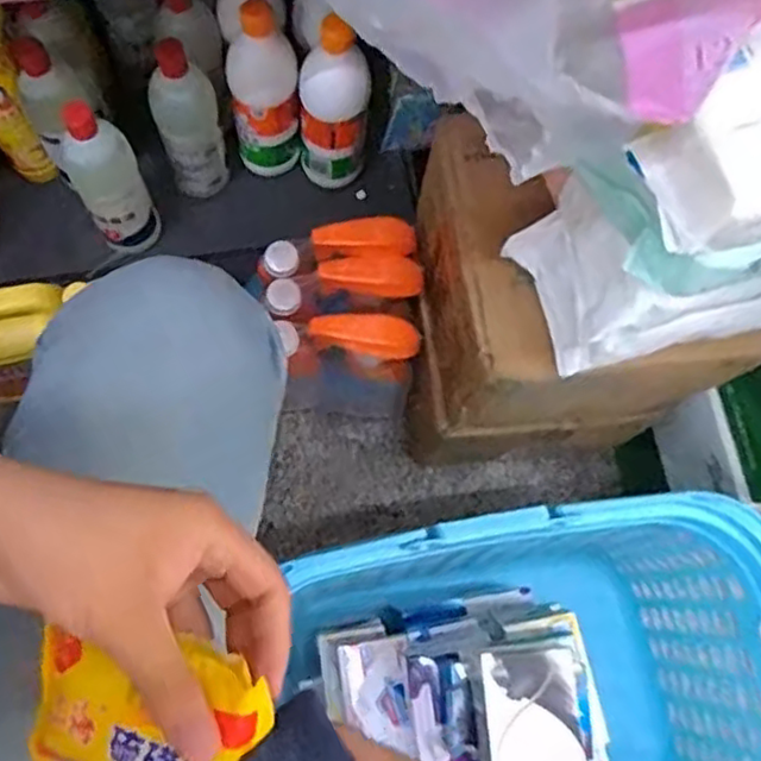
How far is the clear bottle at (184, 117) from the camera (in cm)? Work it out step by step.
Endpoints: (162, 39), (214, 196)
Actual span ≈ 17.1 cm
Apparent span = √((214 − 162)² + (196 − 39)²) = 165 px
Focal length ≈ 760 px
Depth = focal length × actual span / apparent span = 760 × 17.1 / 165 = 78.8 cm
